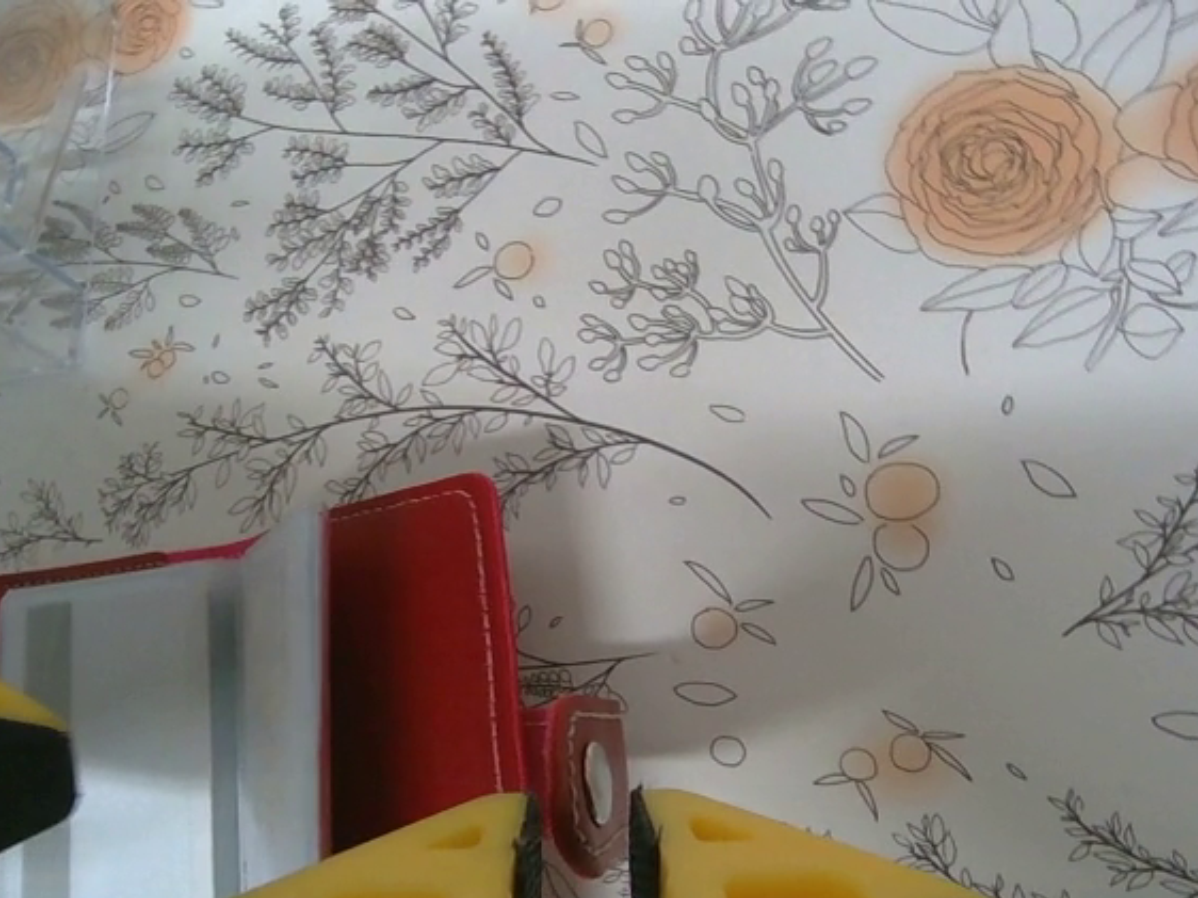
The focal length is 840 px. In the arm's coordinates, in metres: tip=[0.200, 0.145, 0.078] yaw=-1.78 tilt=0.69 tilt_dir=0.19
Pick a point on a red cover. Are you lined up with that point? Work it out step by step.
Red cover: pixel (429, 730)
Where the gripper would land, going straight down: (691, 763)
Gap right in the picture ≈ -0.037 m
Gap up in the picture ≈ 0.009 m
Picture right, in the arm's axes = (cos(yaw), sin(yaw)) = (cos(-1.78), sin(-1.78)) = (-0.208, -0.978)
Picture up, in the arm's axes = (-sin(yaw), cos(yaw)) = (0.978, -0.208)
Move = gap right × picture right + gap up × picture up = -0.037 × (-0.208, -0.978) + 0.009 × (0.978, -0.208) = (0.016, 0.034) m
Target = tip + move = (0.200, 0.145) + (0.016, 0.034) = (0.216, 0.179) m
Distance to move = √(0.016² + 0.034²) = 0.038 m
Lined up (within 0.02 m)? 0.038 ≥ 0.02, so no
